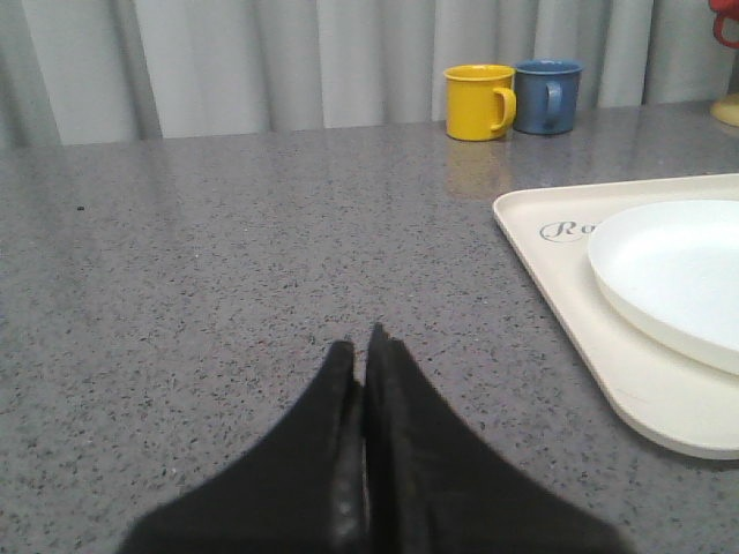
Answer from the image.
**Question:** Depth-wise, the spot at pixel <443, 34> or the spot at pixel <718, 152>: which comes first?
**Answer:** The spot at pixel <718, 152>.

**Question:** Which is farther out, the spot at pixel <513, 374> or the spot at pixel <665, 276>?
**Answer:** The spot at pixel <665, 276>.

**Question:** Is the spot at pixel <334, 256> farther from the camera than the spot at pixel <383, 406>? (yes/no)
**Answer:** Yes.

